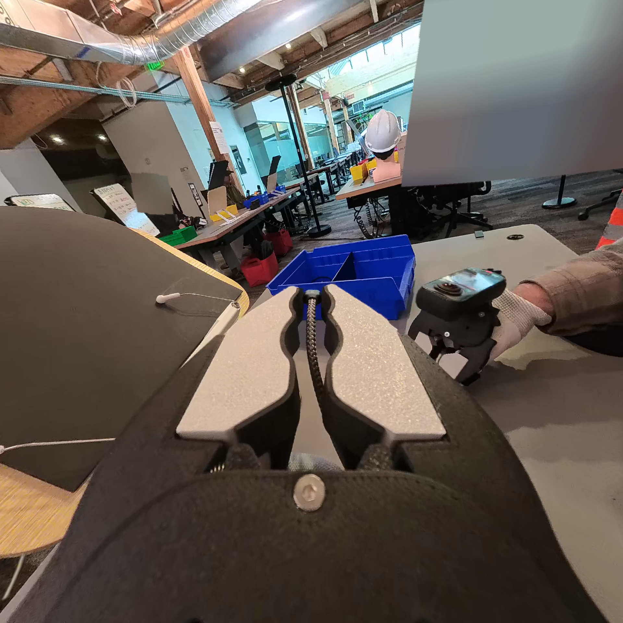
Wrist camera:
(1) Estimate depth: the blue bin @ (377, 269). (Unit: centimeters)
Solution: 67.3
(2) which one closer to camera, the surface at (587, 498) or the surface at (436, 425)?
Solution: surface at (436, 425)
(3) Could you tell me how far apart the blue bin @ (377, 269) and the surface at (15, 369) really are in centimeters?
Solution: 63.6
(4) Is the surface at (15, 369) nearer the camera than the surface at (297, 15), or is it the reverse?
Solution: surface at (15, 369)
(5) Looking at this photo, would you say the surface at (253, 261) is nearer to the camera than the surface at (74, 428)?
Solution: No
